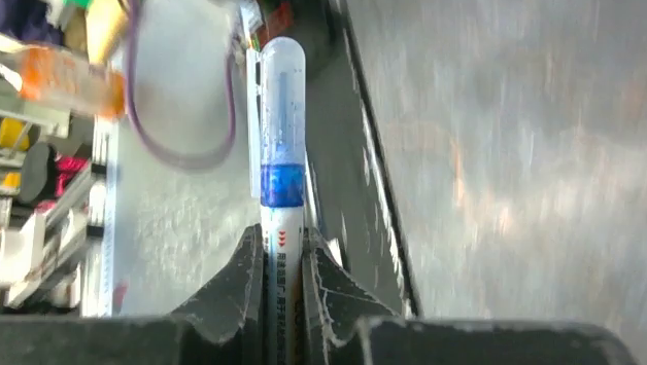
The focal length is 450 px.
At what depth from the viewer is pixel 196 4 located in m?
0.53

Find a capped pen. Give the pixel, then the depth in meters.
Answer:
(281, 143), 0.107 meters

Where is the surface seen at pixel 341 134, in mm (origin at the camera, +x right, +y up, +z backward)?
(12, 35, -322)

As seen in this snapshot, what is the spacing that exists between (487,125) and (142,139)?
47.9cm

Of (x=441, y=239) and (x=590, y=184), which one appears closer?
(x=590, y=184)

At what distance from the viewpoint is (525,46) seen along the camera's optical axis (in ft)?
0.78

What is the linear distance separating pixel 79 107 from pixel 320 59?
0.46 metres

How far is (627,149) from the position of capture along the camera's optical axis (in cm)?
19.8

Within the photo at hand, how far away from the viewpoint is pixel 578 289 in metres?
0.20

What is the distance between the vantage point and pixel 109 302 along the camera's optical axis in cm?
58.0

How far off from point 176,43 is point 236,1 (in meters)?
0.14

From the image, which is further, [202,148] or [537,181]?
[202,148]

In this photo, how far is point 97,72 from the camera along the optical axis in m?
0.64

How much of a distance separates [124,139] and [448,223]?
542 millimetres

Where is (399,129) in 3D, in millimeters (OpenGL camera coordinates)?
(47, 34, -287)

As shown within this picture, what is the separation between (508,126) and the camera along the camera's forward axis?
0.24m

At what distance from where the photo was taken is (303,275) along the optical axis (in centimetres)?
10.3

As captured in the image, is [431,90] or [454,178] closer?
[454,178]
